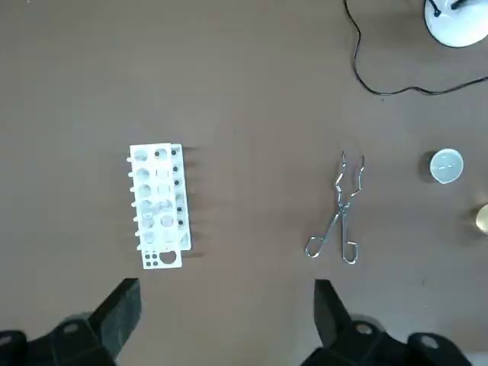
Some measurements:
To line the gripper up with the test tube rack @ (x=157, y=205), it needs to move 15.1 cm to the left.
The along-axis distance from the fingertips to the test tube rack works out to 35.7 cm.
